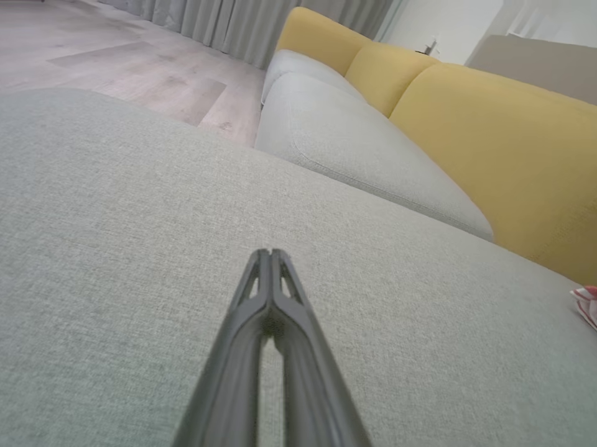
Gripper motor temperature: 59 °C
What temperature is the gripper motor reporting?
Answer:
59 °C
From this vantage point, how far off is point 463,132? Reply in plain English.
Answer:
It's about 106.7 cm away.
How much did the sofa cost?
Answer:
I can't tell the sofa's price from this photo.
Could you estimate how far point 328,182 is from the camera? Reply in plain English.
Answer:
The camera is 42.1 cm from point 328,182.
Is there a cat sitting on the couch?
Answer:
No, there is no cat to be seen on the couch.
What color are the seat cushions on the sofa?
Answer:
The seat cushions are light gray.
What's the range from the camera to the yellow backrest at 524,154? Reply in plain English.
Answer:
It's roughly 82.1 cm from the lens.
